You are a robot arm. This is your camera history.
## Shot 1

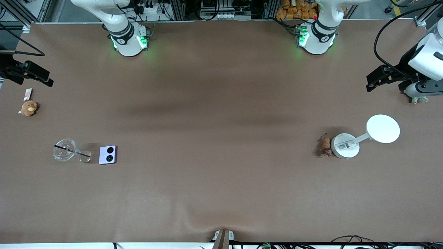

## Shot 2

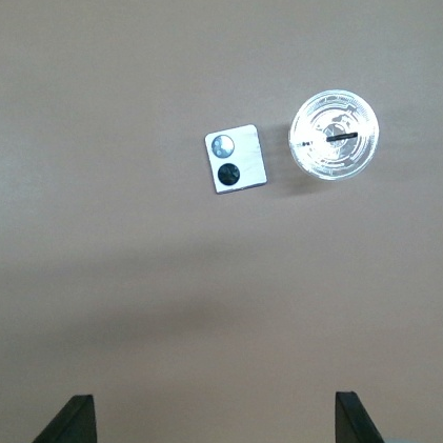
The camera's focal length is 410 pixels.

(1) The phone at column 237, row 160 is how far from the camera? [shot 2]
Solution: Approximately 58.8 cm
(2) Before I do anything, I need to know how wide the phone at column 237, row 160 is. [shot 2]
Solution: Approximately 7.4 cm
